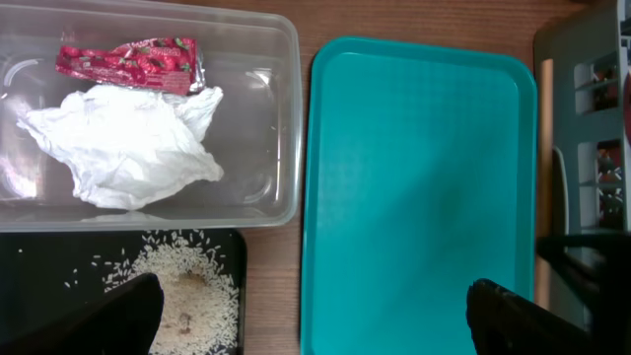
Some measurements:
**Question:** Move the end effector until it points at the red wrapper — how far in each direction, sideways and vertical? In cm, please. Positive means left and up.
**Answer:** 16.3, 3.5

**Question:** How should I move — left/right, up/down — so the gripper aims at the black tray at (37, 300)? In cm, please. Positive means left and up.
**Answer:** 29.2, -18.9

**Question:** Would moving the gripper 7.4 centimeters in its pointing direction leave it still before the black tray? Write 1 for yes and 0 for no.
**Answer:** 1

